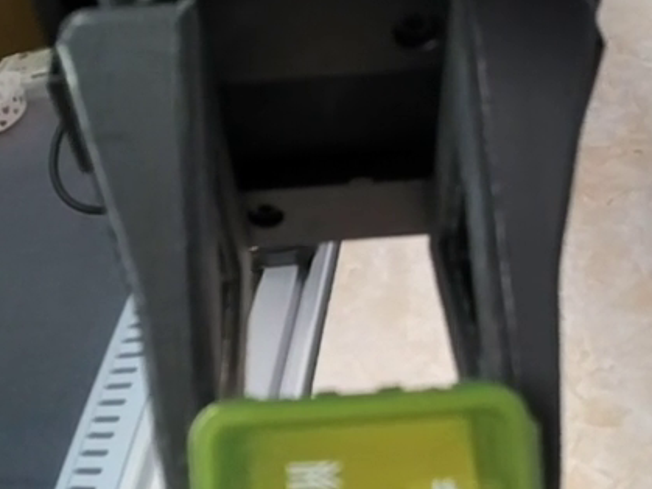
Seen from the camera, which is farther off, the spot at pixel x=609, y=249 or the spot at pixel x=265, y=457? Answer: spot at pixel x=609, y=249
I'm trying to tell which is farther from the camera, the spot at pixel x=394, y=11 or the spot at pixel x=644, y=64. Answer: spot at pixel x=644, y=64
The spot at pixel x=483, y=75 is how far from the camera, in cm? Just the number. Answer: 10.7
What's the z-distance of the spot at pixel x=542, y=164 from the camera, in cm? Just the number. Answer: 10.4
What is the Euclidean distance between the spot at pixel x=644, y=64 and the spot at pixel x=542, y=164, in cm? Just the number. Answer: 44.6
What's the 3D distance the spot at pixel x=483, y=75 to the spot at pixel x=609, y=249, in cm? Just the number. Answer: 31.6
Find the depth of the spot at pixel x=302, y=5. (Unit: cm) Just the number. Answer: 11.7
